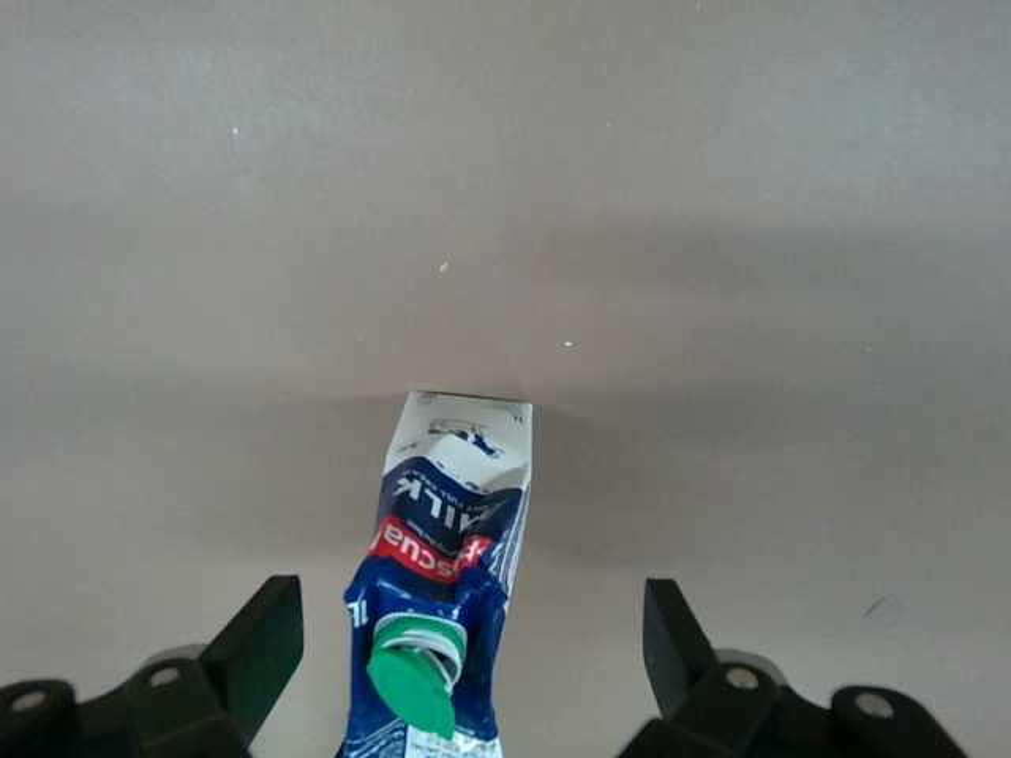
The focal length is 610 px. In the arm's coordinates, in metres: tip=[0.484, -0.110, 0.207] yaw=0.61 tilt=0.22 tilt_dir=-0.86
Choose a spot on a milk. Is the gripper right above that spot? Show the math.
Milk: at (449, 539)
Where the gripper would land: (484, 380)
Gap right in the image ≈ -0.012 m
Gap up in the image ≈ -0.020 m
Image right, in the arm's axes = (cos(yaw), sin(yaw)) = (cos(0.61), sin(0.61)) = (0.820, 0.573)
Image up, in the arm's axes = (-sin(yaw), cos(yaw)) = (-0.573, 0.820)
Move = gap right · image right + gap up · image up = -0.012 · (0.820, 0.573) + (-0.020) · (-0.573, 0.820) = (0.002, -0.023) m
New position = tip + move = (0.484, -0.110) + (0.002, -0.023) = (0.486, -0.133) m
Length of the move = √(0.002² + (-0.023)²) = 0.023 m
Lined up (within 0.02 m)? 0.023 ≥ 0.02, so no
